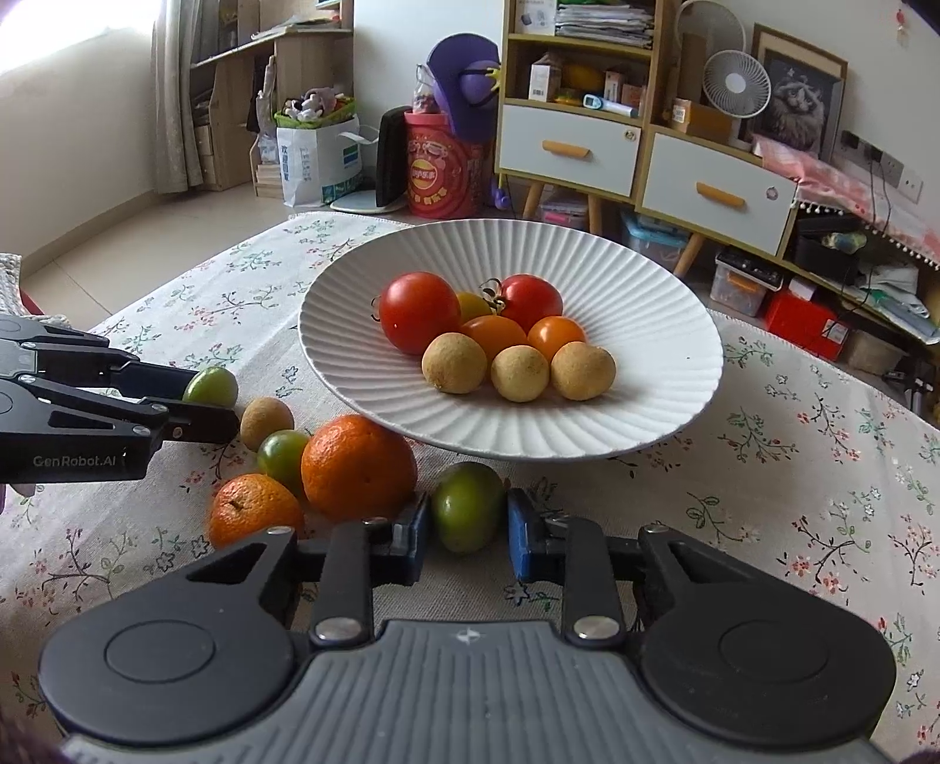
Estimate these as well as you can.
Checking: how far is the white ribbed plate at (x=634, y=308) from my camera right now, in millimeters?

230

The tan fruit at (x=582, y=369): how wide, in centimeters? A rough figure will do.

3

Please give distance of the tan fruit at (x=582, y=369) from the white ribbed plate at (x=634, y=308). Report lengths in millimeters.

85

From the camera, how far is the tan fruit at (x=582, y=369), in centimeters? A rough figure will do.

17

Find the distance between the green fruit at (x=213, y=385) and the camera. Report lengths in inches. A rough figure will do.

7

